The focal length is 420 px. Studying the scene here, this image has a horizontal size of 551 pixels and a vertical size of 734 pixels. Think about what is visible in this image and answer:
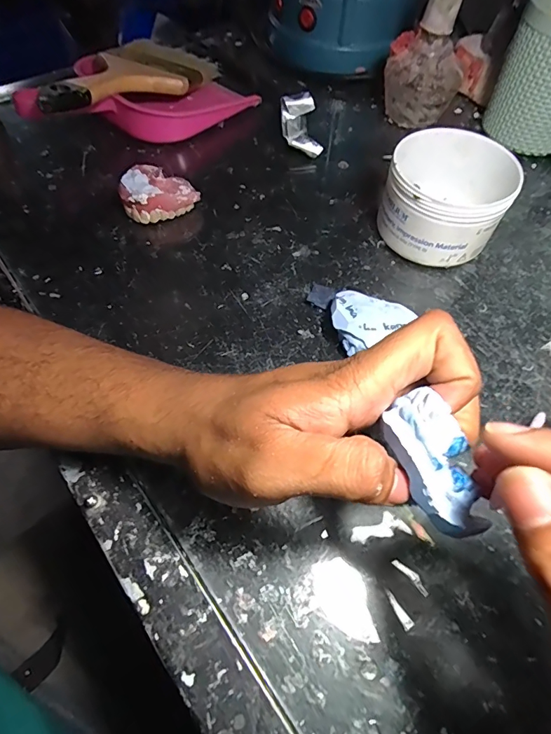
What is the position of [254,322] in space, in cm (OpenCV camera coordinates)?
(-1.5, -3.2, 30.2)

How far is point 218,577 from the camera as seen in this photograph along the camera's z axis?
0.219 meters

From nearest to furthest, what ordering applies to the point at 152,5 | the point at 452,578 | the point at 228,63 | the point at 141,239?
the point at 452,578 → the point at 141,239 → the point at 228,63 → the point at 152,5

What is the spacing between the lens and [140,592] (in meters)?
0.215

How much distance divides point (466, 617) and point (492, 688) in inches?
1.15

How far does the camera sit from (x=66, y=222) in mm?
353

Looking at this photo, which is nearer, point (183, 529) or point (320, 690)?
point (320, 690)

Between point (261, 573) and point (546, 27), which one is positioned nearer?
point (261, 573)

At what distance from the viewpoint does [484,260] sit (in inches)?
13.50

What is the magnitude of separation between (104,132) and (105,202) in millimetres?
104

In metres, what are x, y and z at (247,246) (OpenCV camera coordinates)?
(-0.022, -0.097, 0.340)

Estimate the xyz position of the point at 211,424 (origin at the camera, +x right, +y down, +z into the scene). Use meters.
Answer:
(-0.026, 0.023, 0.172)

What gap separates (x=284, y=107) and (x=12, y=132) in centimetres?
27.2

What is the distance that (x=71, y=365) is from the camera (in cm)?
20.9

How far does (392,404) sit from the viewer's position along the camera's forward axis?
0.167 meters

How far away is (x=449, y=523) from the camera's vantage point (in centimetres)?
15.2

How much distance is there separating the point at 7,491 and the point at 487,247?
1.106m

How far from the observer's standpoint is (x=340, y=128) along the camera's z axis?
1.421 ft

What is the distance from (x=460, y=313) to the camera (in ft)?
1.027

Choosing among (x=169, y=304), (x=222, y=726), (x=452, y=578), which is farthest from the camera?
(x=169, y=304)

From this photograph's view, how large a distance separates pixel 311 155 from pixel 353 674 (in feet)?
1.296

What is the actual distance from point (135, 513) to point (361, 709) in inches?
5.69

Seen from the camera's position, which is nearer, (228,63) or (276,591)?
(276,591)
